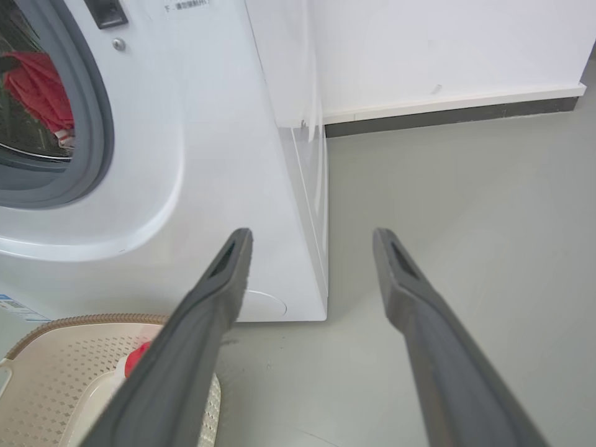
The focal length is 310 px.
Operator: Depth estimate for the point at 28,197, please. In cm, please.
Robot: approx. 35.5 cm
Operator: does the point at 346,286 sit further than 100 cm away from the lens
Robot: no
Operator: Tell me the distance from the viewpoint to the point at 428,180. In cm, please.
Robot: approx. 72.1 cm
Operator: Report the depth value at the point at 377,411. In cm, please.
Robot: approx. 42.9 cm
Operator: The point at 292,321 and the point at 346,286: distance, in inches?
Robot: approx. 4.8 in
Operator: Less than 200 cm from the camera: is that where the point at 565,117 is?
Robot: yes
